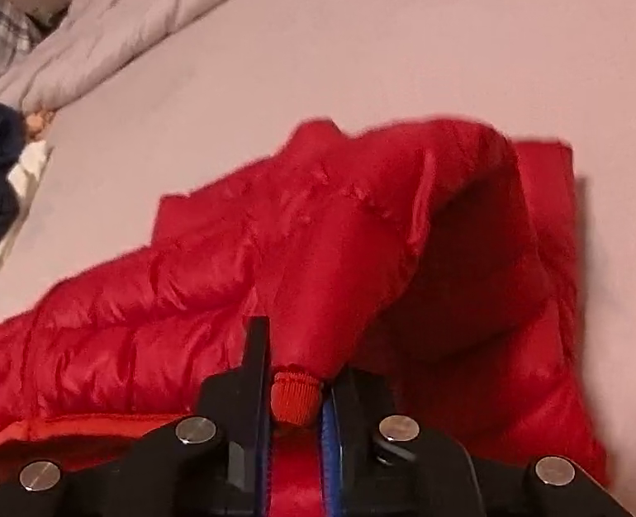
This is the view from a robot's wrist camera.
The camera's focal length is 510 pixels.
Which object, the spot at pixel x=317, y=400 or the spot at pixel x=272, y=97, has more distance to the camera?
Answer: The spot at pixel x=272, y=97.
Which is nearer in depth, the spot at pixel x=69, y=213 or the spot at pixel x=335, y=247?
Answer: The spot at pixel x=335, y=247.
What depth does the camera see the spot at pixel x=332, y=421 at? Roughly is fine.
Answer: About 8 centimetres.
